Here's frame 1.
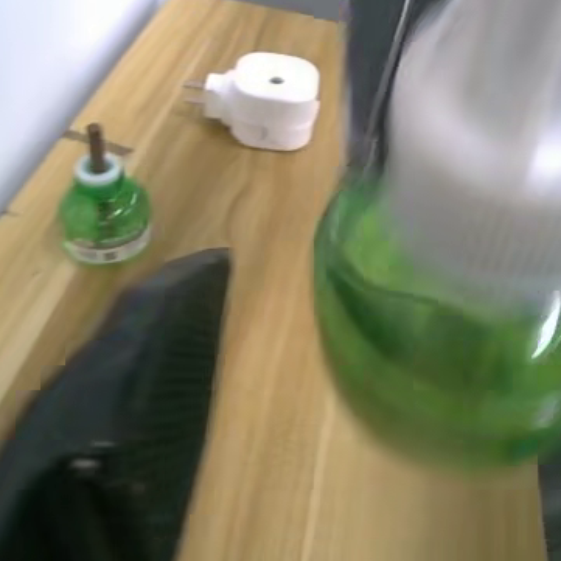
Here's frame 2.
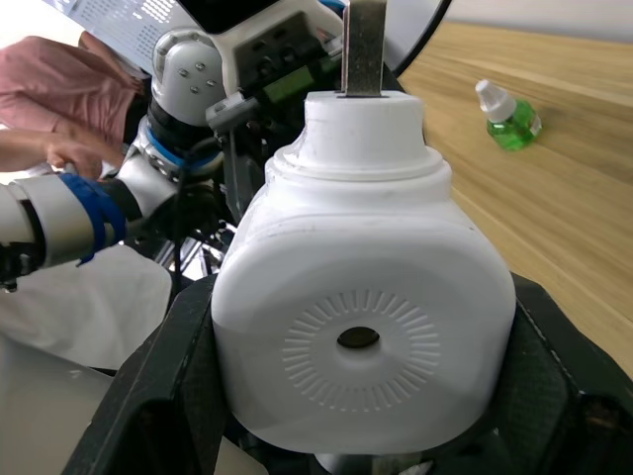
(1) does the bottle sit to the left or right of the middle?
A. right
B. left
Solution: A
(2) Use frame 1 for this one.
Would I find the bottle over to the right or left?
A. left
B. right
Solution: A
